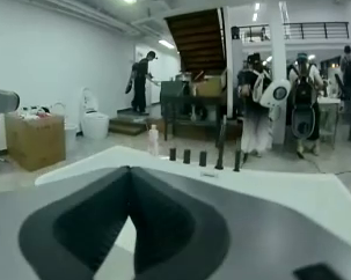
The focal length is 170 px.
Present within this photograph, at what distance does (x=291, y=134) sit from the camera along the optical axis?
3267 millimetres

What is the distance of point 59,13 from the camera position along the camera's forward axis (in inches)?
83.88

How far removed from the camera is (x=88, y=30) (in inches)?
113.86

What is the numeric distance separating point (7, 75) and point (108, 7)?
8.433 feet

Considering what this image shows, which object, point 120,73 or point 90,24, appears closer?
point 90,24

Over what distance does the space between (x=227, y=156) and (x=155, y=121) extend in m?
1.797

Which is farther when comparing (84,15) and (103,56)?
(103,56)

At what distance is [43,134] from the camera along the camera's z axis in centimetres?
185.8

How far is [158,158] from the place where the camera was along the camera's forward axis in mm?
1252

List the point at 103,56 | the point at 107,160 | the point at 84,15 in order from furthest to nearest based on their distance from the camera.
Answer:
the point at 103,56 > the point at 84,15 > the point at 107,160

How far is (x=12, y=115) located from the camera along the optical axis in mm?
1732

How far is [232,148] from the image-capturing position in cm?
309.4

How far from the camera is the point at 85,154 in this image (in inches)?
101.05

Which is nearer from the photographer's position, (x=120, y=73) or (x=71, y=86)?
(x=71, y=86)

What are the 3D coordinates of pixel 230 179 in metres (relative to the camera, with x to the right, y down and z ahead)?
(0.307, 0.231, 1.047)

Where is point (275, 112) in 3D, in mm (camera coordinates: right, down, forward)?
(1716, -374, 2931)

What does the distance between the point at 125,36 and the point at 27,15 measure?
9.395ft

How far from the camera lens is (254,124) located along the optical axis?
8.547ft

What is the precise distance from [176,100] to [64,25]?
264.1cm

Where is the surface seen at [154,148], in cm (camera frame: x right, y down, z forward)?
(-13.8, 6.1, 121.1)

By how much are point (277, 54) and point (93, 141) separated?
3761 mm

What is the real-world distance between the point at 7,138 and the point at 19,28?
175.3cm

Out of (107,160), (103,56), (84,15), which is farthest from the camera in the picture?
(103,56)
